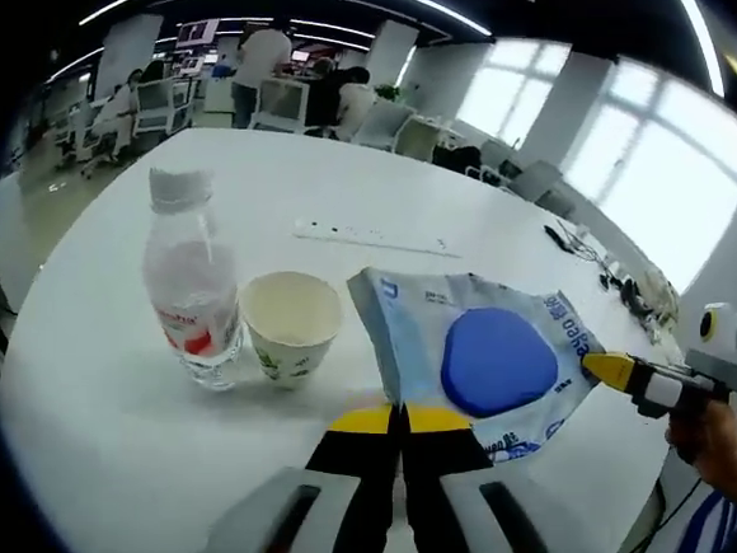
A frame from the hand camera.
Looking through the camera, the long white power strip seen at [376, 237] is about 43 centimeters away.
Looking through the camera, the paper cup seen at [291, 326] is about 22 centimeters away.
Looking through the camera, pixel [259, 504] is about 5 centimeters away.
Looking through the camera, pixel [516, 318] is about 18 centimeters away.
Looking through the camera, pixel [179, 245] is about 11 centimeters away.
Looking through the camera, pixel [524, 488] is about 4 centimeters away.
